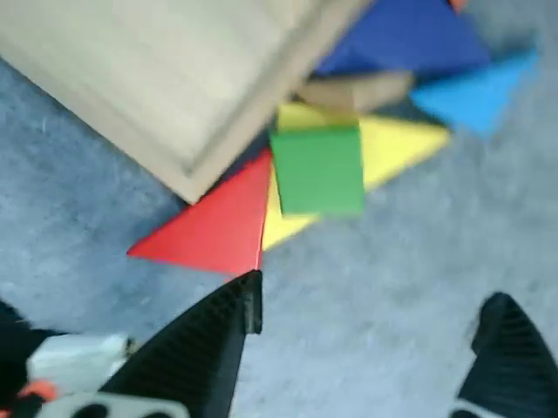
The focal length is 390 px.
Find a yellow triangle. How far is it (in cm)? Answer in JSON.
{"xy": [391, 149], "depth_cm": 16.2}
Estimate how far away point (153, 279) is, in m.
0.213
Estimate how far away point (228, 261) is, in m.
0.192
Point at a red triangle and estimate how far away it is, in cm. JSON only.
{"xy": [214, 226], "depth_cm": 18.4}
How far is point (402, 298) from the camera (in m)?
0.205
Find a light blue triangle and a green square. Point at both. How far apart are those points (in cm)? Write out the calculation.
Light blue triangle: at (475, 91), depth ≈ 14.6 cm
Green square: at (317, 171), depth ≈ 15.7 cm
Offset in the image plane ≈ 6.4 cm
Depth offset = 15.7 - 14.6 = 1.1 cm
Straight-line distance = √(offset in the image plane² + depth offset²) = √(6.4² + 1.1²) = 6.5 cm
